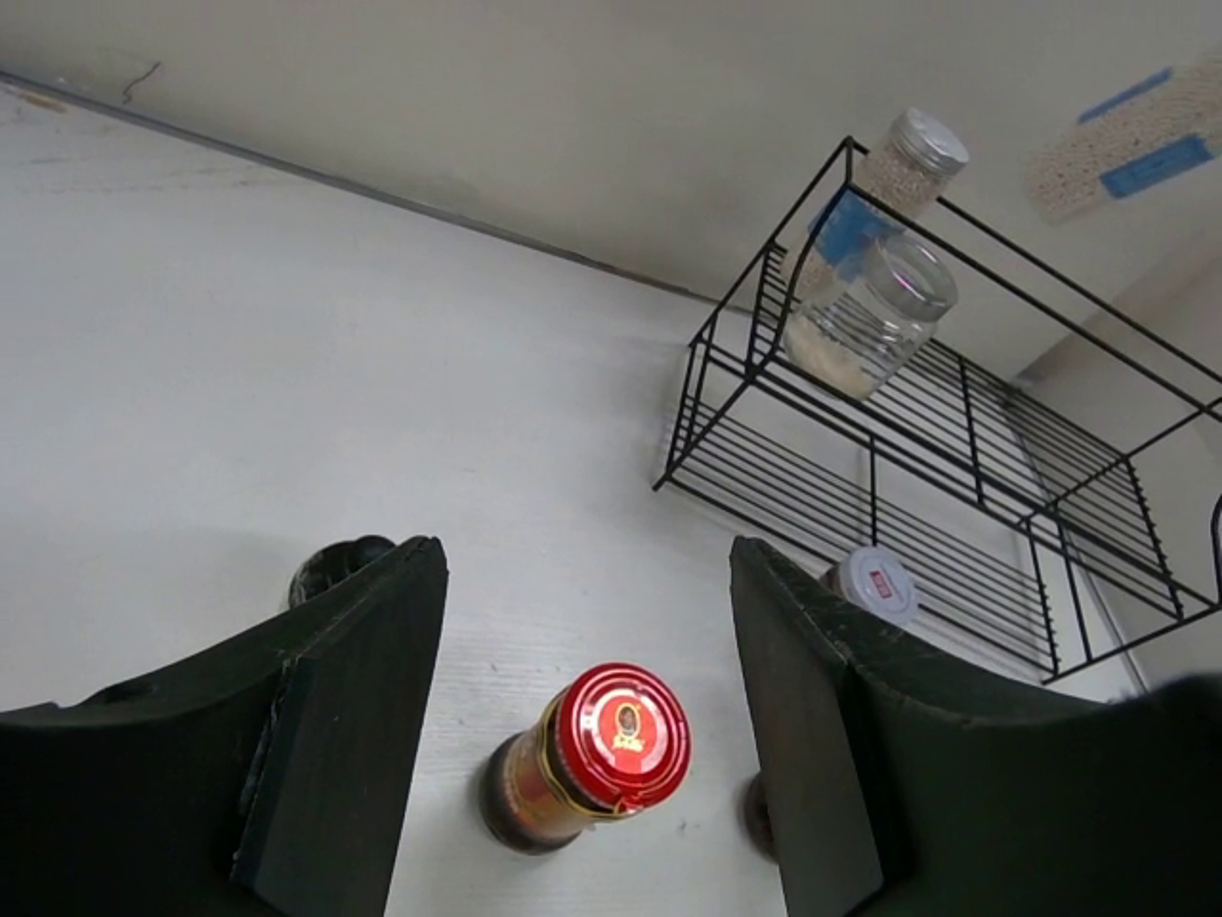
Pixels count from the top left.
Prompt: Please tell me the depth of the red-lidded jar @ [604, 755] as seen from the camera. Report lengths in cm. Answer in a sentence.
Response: I'd estimate 32.3 cm.

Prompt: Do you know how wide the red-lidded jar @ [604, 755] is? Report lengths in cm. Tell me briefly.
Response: Around 5.7 cm across.

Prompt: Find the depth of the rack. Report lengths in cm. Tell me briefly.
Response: 87.4 cm from the camera.

